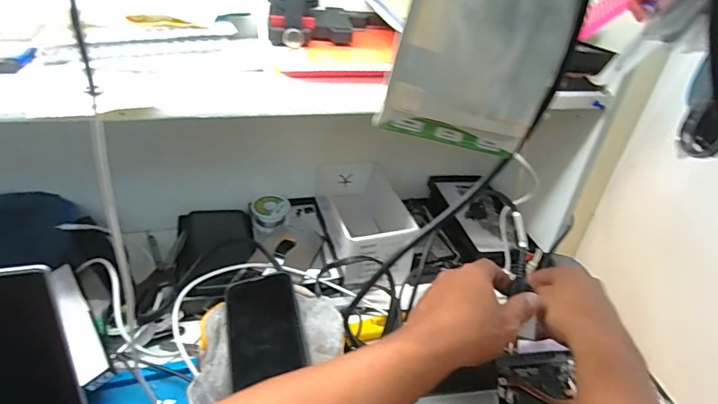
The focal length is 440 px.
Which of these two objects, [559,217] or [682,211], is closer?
[559,217]

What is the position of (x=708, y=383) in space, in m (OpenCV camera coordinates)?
(1.005, 0.522, 1.267)

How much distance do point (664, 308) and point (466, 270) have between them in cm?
129.7

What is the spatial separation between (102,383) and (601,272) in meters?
1.500

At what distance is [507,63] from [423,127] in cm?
5.9

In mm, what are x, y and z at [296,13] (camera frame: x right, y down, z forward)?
(-61, -184, 431)

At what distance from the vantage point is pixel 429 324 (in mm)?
344

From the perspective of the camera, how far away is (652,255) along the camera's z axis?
1.361m

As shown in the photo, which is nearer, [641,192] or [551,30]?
[551,30]

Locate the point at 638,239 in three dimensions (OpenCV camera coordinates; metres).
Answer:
(0.875, 0.117, 1.380)

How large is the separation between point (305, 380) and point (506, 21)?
24.7 centimetres

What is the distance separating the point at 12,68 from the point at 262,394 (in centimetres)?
35.4

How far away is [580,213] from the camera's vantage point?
4.849 ft

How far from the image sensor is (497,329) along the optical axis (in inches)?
14.19

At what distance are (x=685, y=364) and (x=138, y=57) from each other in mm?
1613

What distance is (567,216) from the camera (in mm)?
594

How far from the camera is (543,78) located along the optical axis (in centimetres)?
26.6

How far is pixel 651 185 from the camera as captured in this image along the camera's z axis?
4.298ft

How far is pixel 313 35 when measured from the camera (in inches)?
17.81

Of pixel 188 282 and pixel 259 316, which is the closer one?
pixel 259 316

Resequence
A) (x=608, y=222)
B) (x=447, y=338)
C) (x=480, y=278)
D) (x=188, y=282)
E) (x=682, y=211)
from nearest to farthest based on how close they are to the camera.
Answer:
(x=447, y=338) → (x=480, y=278) → (x=188, y=282) → (x=682, y=211) → (x=608, y=222)

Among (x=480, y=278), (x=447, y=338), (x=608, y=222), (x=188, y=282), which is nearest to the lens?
(x=447, y=338)

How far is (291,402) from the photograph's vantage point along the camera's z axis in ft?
0.873
